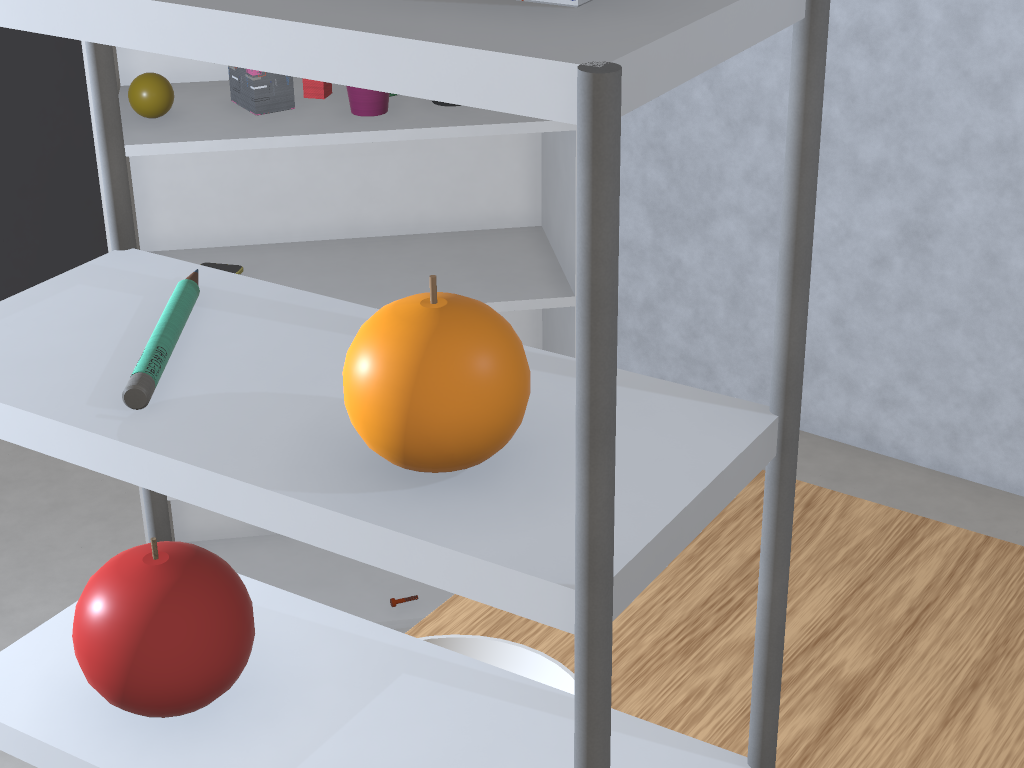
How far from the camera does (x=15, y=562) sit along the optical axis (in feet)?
9.688

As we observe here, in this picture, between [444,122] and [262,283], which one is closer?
[262,283]

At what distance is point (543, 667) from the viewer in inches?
40.25

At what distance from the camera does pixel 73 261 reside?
358.3cm

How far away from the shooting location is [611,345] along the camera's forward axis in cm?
48.6

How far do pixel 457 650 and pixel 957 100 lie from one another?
214.2 centimetres

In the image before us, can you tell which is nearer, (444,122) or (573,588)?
(573,588)

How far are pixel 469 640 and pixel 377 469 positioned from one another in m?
0.455

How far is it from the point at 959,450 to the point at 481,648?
2.295 meters

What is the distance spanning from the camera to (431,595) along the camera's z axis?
9.220ft

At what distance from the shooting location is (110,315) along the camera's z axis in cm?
73.6

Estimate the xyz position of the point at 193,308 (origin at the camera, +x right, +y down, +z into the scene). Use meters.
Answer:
(-0.143, -0.034, 0.742)

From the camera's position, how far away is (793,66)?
22.93 inches

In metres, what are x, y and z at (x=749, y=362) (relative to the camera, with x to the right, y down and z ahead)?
(0.486, -0.044, 3.382)

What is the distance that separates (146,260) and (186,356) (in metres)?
0.116

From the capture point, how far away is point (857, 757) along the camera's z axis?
40.05 inches

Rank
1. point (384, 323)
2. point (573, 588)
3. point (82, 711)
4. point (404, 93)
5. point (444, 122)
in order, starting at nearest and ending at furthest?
point (404, 93) < point (573, 588) < point (384, 323) < point (82, 711) < point (444, 122)

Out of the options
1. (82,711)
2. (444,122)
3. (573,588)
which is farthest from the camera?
(444,122)

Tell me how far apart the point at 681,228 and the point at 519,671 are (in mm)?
2405

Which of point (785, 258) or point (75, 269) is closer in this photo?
point (785, 258)

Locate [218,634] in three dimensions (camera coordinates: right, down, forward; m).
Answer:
(-0.129, 0.110, 0.725)

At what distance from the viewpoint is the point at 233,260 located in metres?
2.688

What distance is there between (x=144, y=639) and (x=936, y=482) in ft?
8.667
